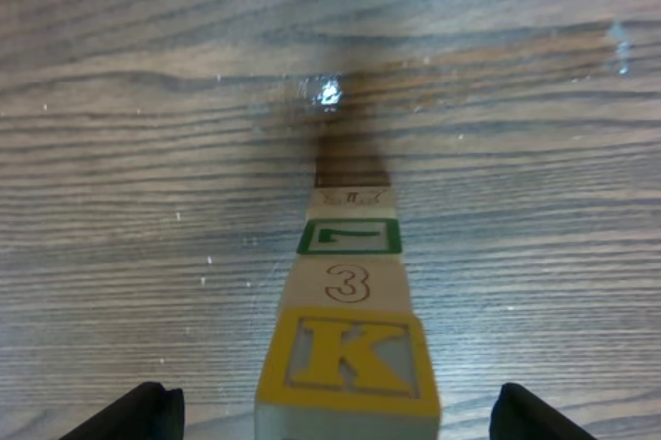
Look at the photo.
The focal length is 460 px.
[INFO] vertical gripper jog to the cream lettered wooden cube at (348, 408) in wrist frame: Up by 1.5 centimeters
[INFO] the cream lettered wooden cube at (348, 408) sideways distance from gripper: Right by 0.6 centimeters
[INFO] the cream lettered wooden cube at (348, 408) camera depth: 7.5 centimeters
